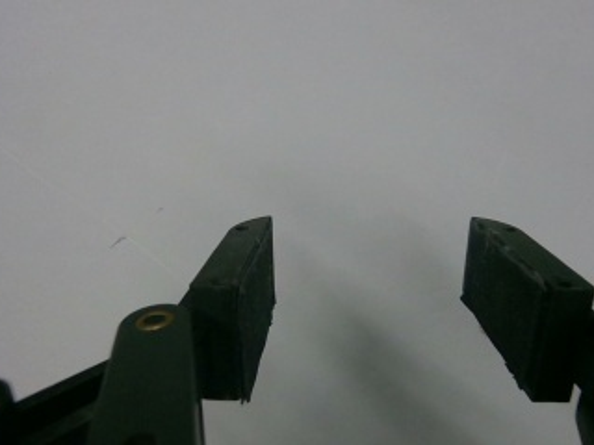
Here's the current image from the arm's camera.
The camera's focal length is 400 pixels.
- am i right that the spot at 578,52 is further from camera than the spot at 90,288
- yes
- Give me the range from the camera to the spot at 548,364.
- 69 mm
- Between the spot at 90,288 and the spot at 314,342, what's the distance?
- 81 mm
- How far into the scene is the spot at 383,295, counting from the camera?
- 139 mm
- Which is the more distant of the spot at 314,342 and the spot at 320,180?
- the spot at 320,180
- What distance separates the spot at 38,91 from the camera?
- 197 mm
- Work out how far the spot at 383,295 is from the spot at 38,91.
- 181 mm
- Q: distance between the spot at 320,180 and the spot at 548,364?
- 111 mm
